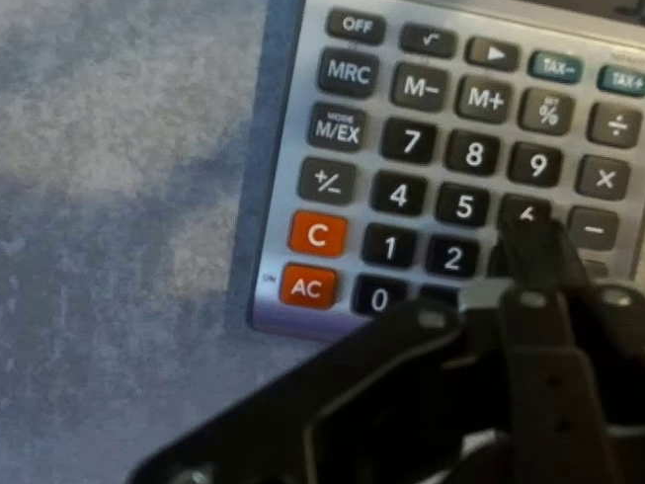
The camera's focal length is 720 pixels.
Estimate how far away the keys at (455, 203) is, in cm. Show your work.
Physical size ≈ 1.4 cm
Edges: (438, 201), (487, 209)
Size in pixels = √((487 - 438)² + (209 - 201)²) = 50 px
Distance from the camera = focal length × physical size / size in pixels = 720 × 1.4 / 50 = 20.2 cm
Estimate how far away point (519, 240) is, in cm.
15.4
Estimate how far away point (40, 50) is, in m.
0.19
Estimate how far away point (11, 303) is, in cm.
19.5
